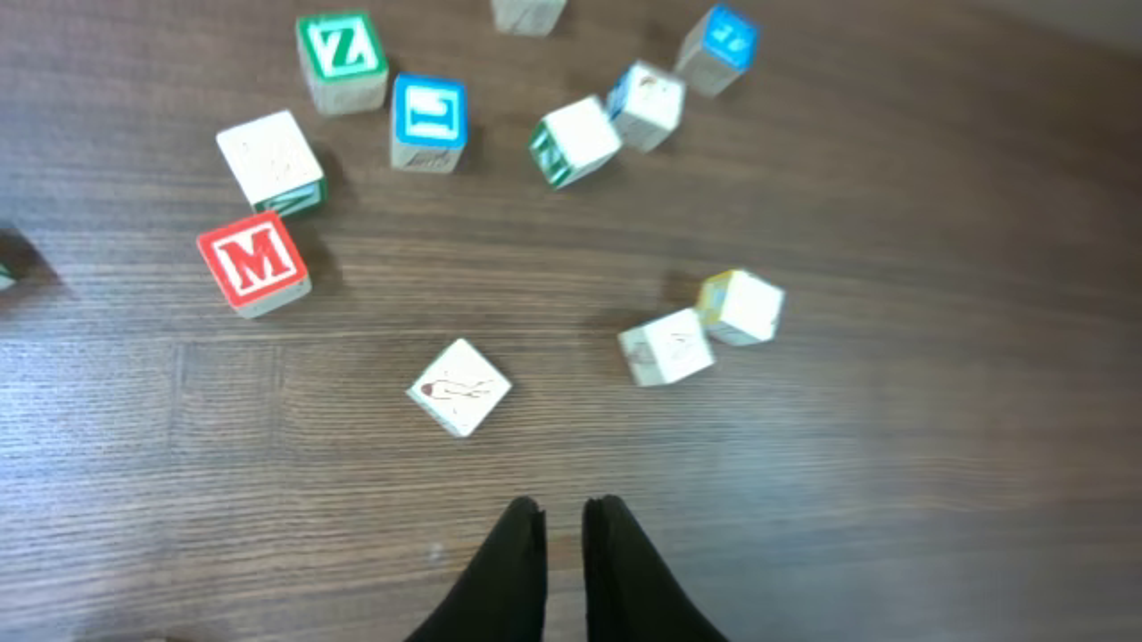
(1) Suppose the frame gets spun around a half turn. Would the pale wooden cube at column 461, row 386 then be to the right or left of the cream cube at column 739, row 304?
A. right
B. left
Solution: A
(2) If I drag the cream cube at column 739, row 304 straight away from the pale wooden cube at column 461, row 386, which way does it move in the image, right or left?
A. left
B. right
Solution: B
